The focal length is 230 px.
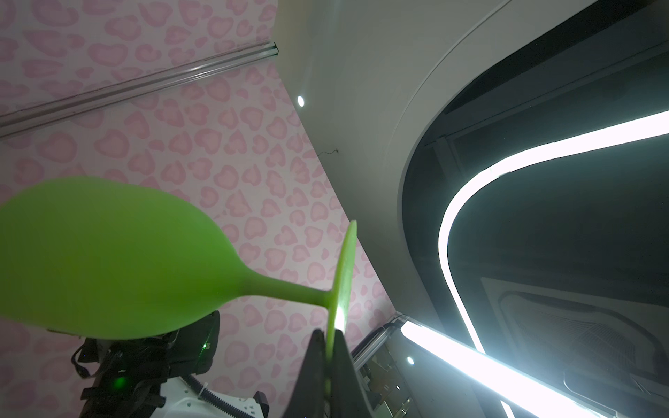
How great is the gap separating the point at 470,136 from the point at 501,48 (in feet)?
2.841

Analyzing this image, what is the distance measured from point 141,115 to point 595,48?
2.084m

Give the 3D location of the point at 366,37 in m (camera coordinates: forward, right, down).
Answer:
(1.743, 0.308, -1.199)

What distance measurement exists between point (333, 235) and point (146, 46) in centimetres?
71.1

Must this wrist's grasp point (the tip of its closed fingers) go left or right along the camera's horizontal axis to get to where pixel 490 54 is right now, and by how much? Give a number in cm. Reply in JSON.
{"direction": "right", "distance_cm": 86.0}

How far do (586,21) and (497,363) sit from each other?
1.702 meters

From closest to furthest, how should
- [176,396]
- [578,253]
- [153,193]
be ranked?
[153,193]
[176,396]
[578,253]

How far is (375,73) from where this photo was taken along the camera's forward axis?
1835mm

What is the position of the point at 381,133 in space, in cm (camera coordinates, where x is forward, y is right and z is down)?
(207.7, 49.5, -62.7)

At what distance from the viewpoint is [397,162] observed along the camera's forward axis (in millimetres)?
2092

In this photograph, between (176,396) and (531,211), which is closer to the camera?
(176,396)

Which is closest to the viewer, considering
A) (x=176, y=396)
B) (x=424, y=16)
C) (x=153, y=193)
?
(x=153, y=193)

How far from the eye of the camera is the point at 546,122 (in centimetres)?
154.2

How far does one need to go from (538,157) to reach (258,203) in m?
1.444

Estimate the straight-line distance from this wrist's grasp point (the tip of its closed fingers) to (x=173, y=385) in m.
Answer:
0.356

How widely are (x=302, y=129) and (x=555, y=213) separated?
1785mm

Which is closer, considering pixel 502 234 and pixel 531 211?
pixel 531 211

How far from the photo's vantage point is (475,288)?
2.160 meters

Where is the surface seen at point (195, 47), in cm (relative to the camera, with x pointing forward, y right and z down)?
(63.0, -34.9, -40.7)

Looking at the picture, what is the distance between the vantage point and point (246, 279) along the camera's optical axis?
10.0 centimetres

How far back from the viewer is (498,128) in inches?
69.74

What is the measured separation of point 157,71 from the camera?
0.631 meters

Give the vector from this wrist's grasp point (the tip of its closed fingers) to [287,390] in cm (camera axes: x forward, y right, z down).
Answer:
(65.9, -12.1, 49.4)

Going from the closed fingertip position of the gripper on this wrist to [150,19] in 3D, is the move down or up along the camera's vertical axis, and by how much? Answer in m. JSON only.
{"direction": "up", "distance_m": 0.429}

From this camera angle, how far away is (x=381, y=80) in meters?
1.824

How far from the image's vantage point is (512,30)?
1.109m

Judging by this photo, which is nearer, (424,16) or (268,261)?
(268,261)
